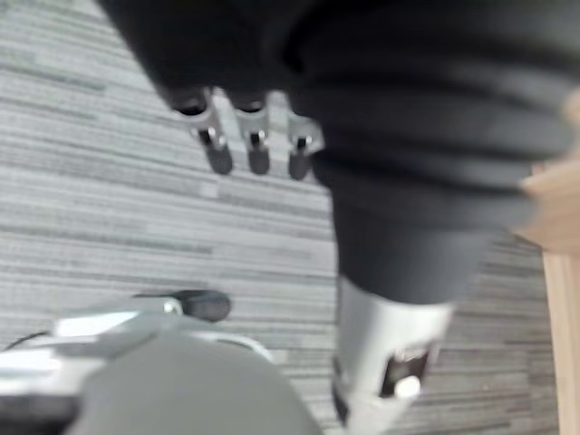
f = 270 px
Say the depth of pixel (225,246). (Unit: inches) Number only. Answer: 25.4
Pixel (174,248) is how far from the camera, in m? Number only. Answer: 0.610
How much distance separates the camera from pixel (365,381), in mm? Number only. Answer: 93
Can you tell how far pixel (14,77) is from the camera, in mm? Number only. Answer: 571
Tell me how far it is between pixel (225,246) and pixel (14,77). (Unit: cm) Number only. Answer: 57.0
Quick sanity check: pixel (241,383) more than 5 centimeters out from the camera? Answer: yep
